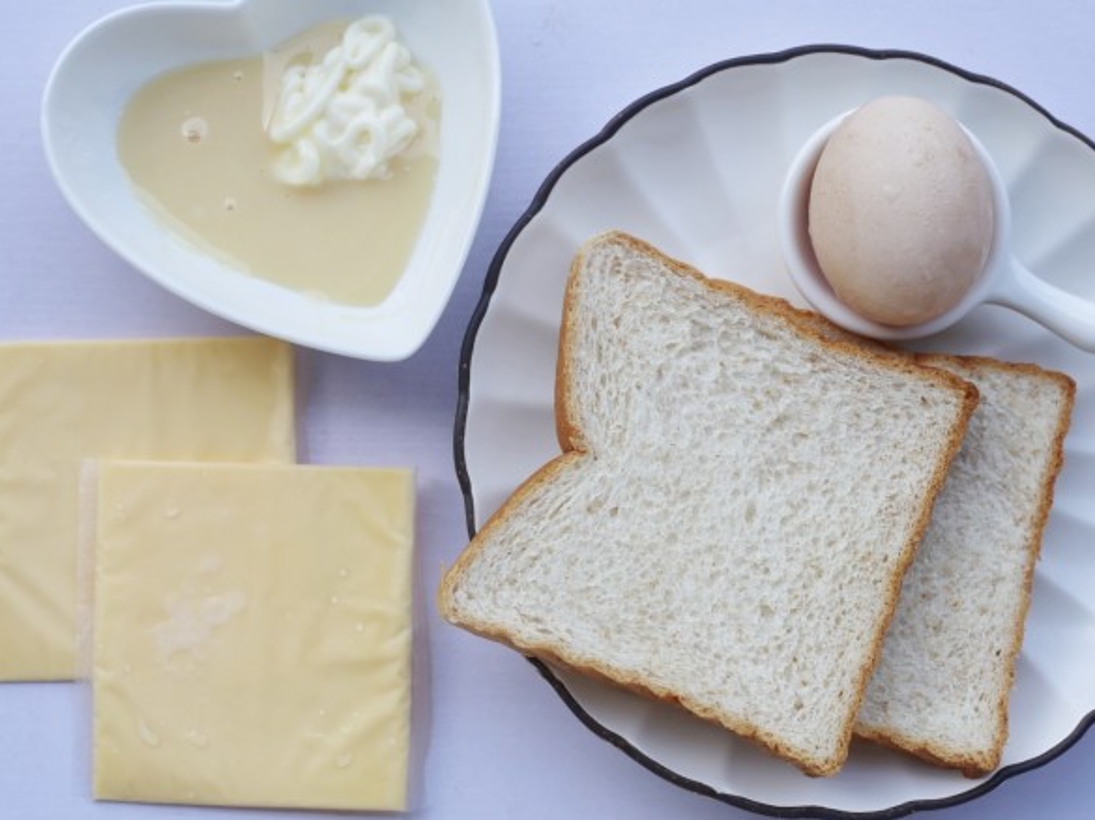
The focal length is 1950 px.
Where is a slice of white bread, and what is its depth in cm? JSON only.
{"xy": [714, 502], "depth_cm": 48.8}
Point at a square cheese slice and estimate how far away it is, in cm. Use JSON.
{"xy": [253, 635], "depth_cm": 51.5}
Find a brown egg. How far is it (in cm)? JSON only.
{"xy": [901, 212], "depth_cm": 45.7}
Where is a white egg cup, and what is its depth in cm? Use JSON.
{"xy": [985, 289], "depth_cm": 48.0}
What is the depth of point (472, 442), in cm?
49.8
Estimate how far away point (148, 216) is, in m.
0.502
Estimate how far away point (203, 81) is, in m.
0.503
